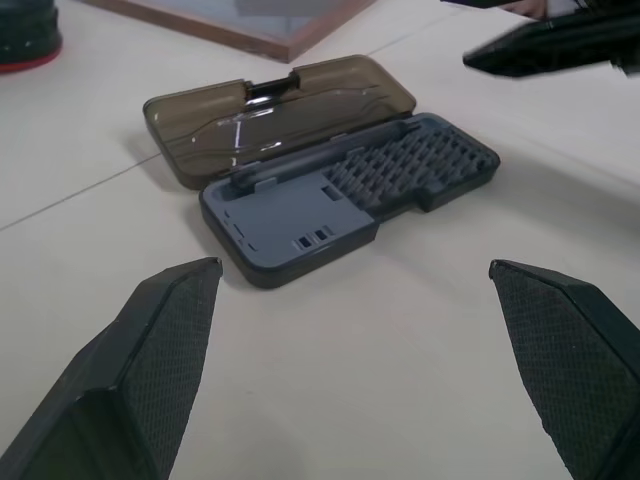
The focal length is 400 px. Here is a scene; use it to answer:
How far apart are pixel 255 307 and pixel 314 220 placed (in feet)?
0.201

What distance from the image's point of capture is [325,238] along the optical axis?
22.0 centimetres

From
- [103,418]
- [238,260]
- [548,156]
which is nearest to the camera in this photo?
[103,418]

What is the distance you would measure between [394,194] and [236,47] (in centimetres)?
26.7

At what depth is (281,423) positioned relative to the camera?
151mm

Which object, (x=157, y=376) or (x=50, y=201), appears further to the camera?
(x=50, y=201)

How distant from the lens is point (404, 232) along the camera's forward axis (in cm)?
24.3

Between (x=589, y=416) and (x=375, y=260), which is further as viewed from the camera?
(x=375, y=260)

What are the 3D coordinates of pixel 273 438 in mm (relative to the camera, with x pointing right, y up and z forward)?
(-17, -71, 145)

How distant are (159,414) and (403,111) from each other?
0.309 meters

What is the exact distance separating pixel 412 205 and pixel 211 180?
129 millimetres

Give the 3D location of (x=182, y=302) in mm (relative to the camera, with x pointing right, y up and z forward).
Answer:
(-27, -12, 78)

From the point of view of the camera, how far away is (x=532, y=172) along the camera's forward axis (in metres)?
0.297

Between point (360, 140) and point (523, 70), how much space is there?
10.5cm

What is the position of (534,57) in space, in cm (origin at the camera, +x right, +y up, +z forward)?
(12.0, 10.4, 22.3)

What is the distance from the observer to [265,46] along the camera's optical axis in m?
0.396

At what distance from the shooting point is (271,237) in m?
0.217

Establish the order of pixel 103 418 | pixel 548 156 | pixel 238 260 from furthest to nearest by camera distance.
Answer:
pixel 548 156
pixel 238 260
pixel 103 418

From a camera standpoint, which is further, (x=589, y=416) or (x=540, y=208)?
(x=540, y=208)

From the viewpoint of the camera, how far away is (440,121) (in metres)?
0.310

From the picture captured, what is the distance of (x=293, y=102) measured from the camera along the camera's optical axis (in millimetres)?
319

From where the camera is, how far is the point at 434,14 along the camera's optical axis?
54.2cm

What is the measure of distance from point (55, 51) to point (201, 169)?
0.229 m
